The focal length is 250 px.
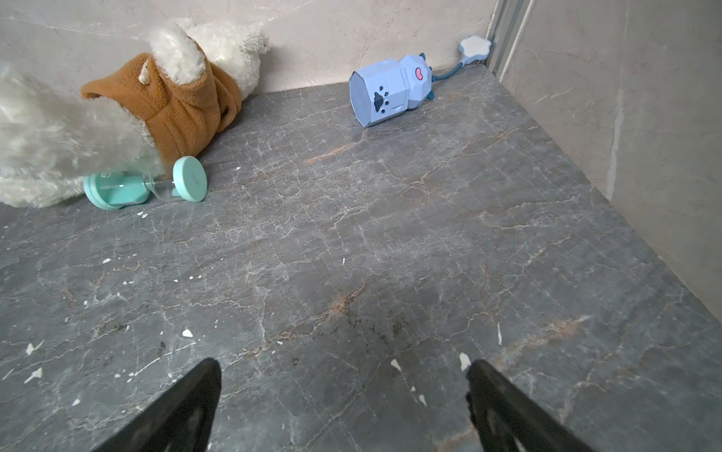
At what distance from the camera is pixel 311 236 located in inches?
9.56

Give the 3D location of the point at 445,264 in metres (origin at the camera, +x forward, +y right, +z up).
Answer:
(0.217, 0.086, -0.031)

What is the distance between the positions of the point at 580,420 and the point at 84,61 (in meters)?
0.658

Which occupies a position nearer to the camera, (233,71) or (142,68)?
(142,68)

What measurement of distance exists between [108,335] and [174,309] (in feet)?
0.170

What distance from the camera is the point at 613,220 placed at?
229 mm

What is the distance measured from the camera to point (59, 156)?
0.174 m

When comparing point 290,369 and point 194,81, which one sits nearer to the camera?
point 290,369

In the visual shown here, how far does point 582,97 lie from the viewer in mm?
307

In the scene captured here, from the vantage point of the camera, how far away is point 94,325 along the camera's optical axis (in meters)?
0.208

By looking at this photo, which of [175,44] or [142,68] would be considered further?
[142,68]

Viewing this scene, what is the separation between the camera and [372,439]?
157 mm

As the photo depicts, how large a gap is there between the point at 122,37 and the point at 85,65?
0.257 ft

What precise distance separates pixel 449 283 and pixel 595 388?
4.07 inches

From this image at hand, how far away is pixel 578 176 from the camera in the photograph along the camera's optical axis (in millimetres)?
261

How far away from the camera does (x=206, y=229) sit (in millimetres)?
255

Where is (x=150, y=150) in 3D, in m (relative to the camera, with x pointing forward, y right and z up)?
(0.242, -0.187, 0.068)
